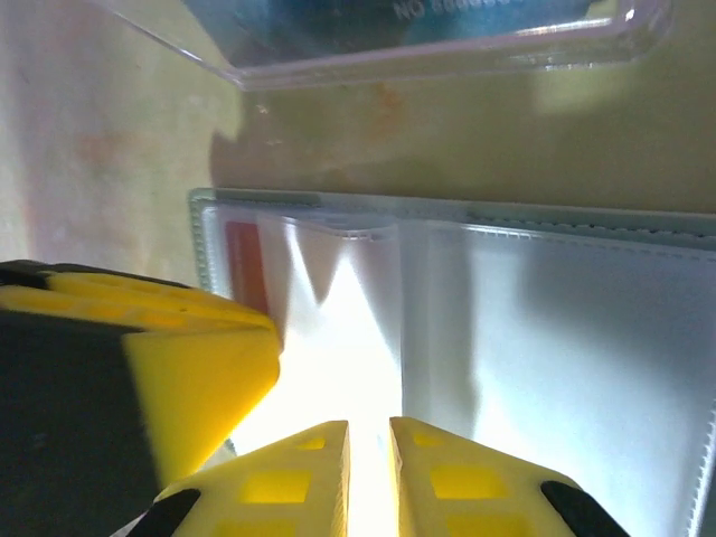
The distance between the camera and the point at 498,219 comes out to 89 mm.
The point at 81,369 is at a depth of 80 mm.
The 3D distance between the point at 371,451 and the point at 81,369 comes to 82 mm.
